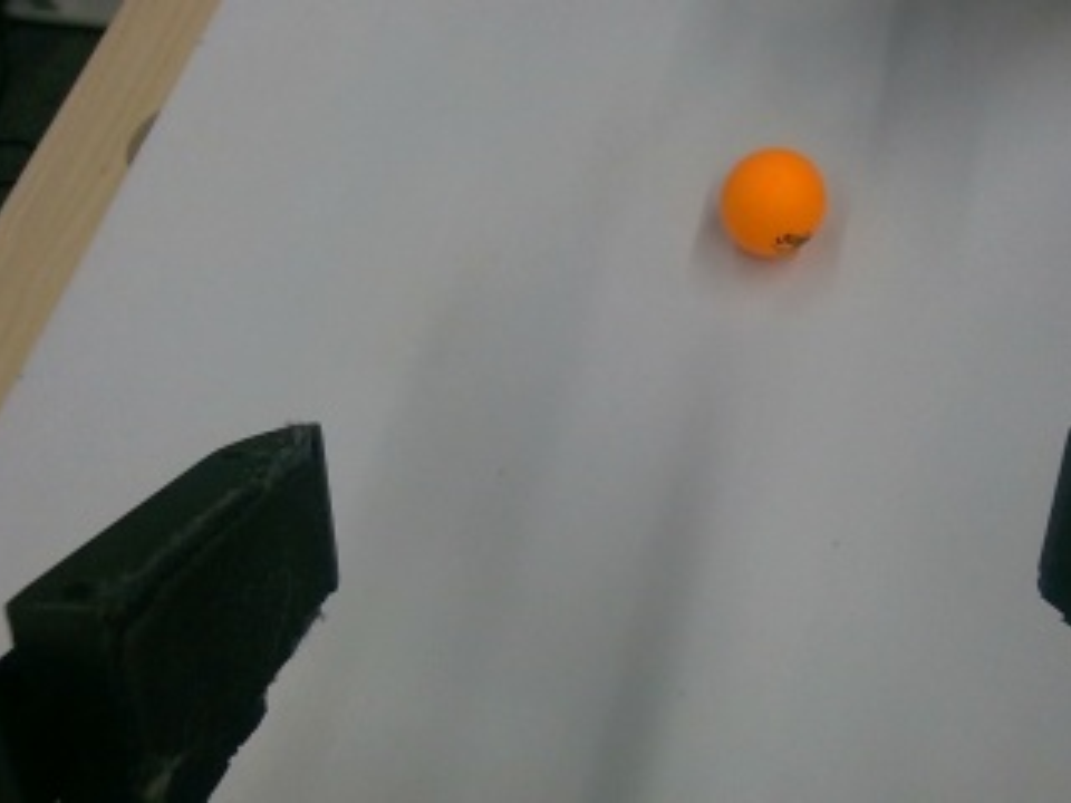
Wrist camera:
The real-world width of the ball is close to 4.1 centimetres.
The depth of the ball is 26.6 centimetres.
